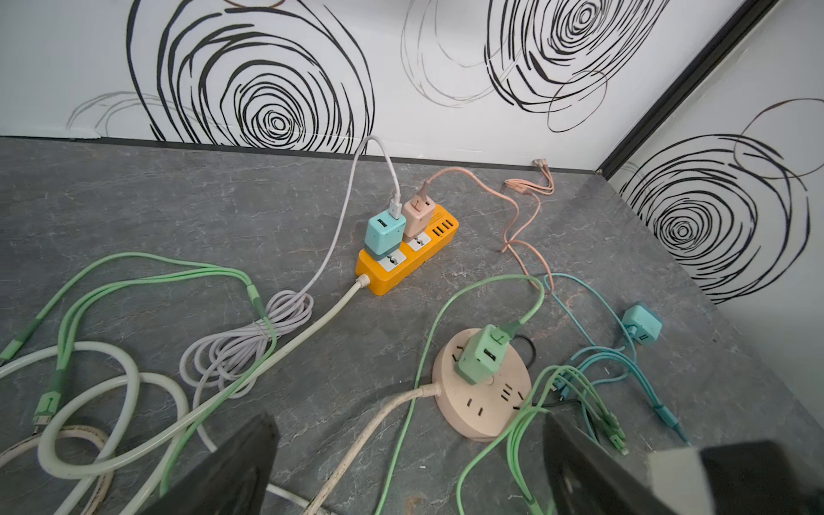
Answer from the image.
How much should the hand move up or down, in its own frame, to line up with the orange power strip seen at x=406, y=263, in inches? Go 2.7 in down.
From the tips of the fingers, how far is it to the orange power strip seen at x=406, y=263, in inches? That's about 10.1 in.
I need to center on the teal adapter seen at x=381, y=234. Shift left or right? Pretty sure it's left.
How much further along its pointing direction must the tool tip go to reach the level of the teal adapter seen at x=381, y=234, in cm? 22.3 cm more.
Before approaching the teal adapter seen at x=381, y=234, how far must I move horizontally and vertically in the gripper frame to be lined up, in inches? You'd move 1.0 in left and 1.0 in down.
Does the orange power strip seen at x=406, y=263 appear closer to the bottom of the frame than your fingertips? No.
